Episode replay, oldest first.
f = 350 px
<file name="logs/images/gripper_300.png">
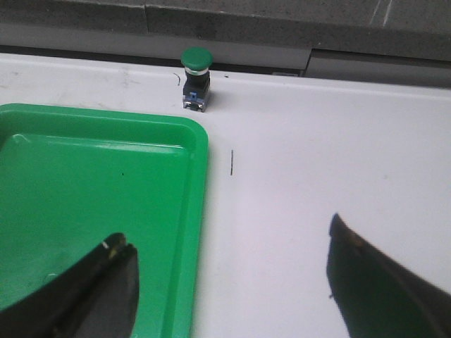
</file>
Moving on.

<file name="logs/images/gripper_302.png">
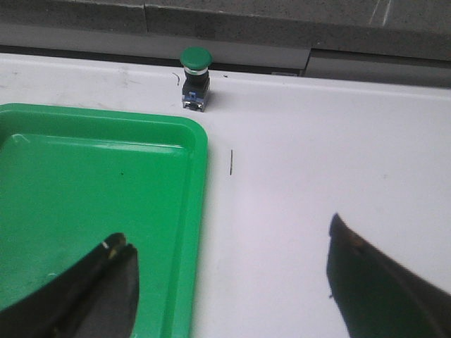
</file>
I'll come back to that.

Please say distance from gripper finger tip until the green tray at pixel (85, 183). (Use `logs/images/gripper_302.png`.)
310 millimetres in a straight line.

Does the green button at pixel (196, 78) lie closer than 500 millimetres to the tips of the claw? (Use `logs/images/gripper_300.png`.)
Yes.

